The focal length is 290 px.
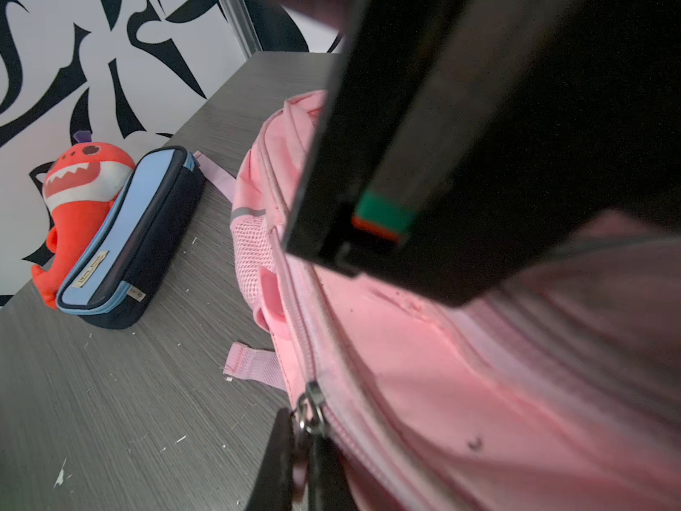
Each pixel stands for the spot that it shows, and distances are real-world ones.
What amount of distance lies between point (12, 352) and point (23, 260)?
0.595ft

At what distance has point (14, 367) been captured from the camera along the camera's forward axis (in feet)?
1.023

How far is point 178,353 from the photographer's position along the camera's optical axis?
10.43 inches

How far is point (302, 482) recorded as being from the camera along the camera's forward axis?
0.076 m

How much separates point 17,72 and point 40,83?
0.083 ft

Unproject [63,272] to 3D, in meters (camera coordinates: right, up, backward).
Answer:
(-0.343, -0.020, -0.313)

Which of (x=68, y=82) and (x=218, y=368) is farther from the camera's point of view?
(x=68, y=82)

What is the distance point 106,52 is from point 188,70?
0.134 metres

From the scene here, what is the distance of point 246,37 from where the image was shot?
0.567 m

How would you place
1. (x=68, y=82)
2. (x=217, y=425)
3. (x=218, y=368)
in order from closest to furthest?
(x=217, y=425) < (x=218, y=368) < (x=68, y=82)

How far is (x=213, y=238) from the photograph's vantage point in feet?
1.093

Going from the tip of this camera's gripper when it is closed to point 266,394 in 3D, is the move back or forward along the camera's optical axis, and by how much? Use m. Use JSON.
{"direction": "forward", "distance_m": 0.132}

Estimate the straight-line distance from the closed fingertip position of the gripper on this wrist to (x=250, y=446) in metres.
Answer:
0.154

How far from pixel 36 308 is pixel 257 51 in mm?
592

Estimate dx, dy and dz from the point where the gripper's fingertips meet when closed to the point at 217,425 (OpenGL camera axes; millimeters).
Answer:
(-88, -79, -130)

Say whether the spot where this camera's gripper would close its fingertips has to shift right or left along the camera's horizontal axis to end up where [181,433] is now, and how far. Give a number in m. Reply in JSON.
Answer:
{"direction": "left", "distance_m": 0.121}

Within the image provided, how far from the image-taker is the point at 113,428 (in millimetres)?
242

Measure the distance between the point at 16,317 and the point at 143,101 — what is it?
1.276ft

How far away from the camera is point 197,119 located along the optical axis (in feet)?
1.652

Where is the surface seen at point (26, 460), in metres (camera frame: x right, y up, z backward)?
(-0.314, -0.193, -0.246)

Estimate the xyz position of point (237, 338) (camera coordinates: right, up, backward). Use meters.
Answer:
(-0.098, -0.073, -0.258)

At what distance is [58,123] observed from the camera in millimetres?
405

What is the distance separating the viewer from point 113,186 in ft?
1.146

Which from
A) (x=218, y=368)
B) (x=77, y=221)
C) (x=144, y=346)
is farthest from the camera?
(x=77, y=221)

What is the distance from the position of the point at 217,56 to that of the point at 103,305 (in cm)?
51.6

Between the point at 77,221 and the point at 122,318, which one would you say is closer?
the point at 122,318

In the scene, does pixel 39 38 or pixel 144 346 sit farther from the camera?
pixel 39 38
